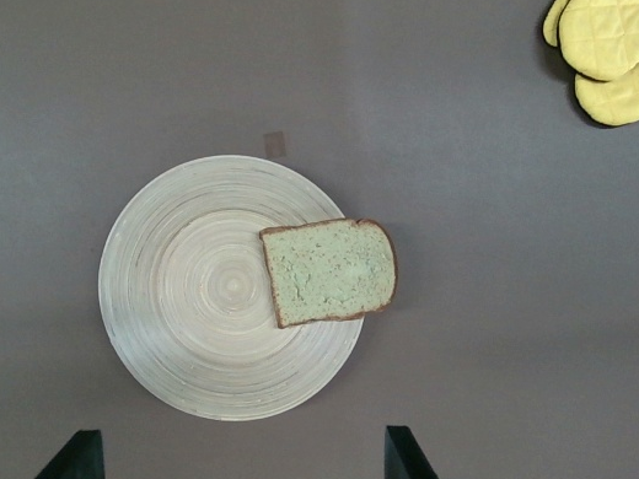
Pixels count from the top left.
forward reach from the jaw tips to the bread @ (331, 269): 0.36 meters
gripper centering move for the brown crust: right by 0.10 meters, up by 0.07 meters
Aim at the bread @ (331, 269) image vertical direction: up
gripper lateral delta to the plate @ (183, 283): left by 0.10 meters
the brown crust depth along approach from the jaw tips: 0.34 meters
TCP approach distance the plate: 0.40 meters
